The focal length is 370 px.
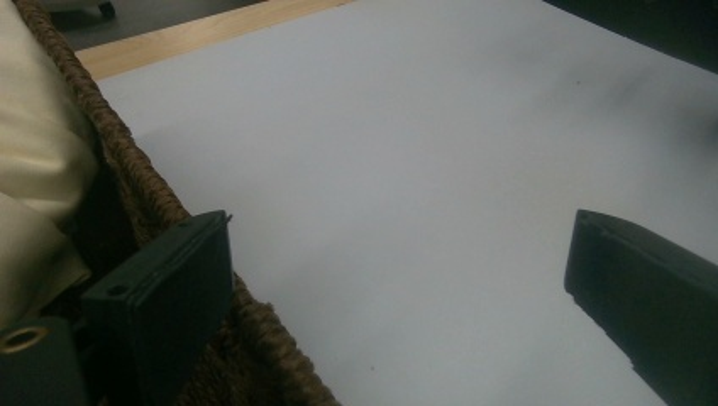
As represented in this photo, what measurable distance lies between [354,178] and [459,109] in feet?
0.48

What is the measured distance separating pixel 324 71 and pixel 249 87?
7.8 centimetres

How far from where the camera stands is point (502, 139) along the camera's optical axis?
0.34 metres

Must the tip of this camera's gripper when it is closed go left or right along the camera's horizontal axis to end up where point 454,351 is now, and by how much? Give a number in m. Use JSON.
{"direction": "right", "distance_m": 0.045}

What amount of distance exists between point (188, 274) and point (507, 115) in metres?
0.35

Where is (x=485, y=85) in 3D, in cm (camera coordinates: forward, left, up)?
(39.1, -13.4, 12.6)

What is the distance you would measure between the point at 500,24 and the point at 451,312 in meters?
0.43

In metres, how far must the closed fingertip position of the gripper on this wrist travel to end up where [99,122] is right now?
0.12

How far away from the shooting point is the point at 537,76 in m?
0.41

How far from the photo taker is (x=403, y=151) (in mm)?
312

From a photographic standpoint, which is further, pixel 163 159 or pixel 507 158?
pixel 507 158

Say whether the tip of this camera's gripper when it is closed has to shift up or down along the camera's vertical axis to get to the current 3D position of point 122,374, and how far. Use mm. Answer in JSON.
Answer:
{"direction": "down", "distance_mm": 20}

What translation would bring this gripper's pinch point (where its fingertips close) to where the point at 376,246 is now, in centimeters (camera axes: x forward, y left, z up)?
(13.5, -0.2, -2.2)

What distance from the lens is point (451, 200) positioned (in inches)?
11.13

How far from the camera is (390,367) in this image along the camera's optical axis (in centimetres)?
20.0

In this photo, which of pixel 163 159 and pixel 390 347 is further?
pixel 163 159

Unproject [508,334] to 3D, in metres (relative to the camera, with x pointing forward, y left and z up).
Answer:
(0.219, -0.089, -0.078)

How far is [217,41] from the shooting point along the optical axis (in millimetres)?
425

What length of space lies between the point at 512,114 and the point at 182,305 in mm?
364

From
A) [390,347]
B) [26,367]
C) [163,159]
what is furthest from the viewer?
[163,159]

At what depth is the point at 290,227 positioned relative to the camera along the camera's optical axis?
25.2 cm

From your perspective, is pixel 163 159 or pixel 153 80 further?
pixel 153 80

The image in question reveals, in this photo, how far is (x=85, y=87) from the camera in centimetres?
14.8

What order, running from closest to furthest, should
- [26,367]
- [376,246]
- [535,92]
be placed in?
[26,367]
[376,246]
[535,92]

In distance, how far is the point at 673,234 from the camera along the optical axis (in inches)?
11.17

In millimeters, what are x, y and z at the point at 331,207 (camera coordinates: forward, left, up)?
(266, 21, -3)

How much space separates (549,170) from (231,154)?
26.7 cm
